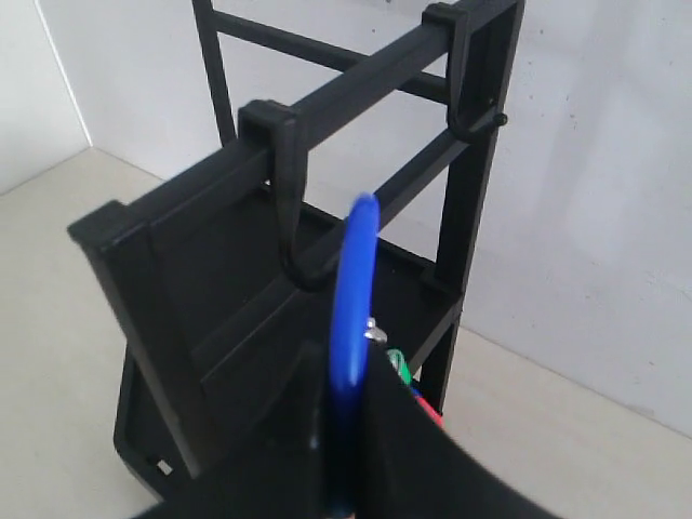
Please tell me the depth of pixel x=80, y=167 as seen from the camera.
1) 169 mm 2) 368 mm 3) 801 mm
3) 801 mm

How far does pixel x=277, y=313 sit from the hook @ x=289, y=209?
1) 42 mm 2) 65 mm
1) 42 mm

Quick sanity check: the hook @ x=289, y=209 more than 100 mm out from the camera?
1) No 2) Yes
2) Yes

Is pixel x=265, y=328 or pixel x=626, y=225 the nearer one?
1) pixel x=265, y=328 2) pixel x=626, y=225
1) pixel x=265, y=328

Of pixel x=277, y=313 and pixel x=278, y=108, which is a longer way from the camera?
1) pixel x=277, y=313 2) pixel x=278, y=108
1) pixel x=277, y=313

